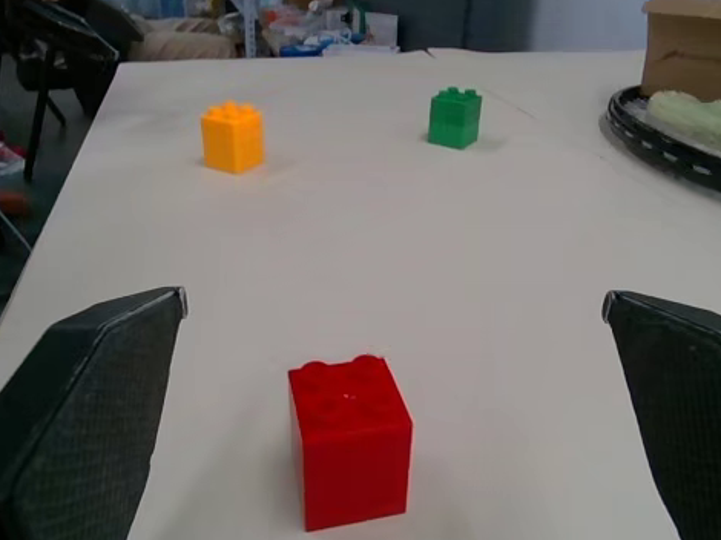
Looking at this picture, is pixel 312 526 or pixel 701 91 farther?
pixel 701 91

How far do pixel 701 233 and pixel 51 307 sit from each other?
13.36 inches

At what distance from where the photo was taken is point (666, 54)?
21.39 inches

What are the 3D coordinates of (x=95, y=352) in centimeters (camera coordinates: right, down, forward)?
(-3.0, 0.9, 6.9)

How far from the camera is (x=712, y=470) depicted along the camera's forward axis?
0.072 m

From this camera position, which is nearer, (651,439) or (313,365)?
(651,439)

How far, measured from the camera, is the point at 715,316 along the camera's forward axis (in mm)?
79

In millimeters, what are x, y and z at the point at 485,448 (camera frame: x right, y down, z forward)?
(40, 57, 195)

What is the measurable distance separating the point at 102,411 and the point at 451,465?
141 mm

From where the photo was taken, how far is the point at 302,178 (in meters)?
0.405

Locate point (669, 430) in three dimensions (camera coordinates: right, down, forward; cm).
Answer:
(4.2, 2.2, 8.1)

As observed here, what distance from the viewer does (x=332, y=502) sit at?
0.542 ft

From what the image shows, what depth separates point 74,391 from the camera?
6.4cm

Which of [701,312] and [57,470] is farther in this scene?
[701,312]

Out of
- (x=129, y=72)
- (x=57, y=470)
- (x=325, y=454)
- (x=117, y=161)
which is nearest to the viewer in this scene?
(x=57, y=470)

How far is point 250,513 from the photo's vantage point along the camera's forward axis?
17.4 centimetres

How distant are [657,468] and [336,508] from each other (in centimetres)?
10.2

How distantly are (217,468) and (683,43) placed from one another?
0.531m

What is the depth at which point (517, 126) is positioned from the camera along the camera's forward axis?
1.699 ft

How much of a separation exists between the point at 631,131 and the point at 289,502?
0.402 metres

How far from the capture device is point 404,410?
16.2cm

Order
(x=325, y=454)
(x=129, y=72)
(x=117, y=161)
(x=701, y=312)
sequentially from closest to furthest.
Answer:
(x=701, y=312) → (x=325, y=454) → (x=117, y=161) → (x=129, y=72)

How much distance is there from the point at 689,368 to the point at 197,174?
1.226ft
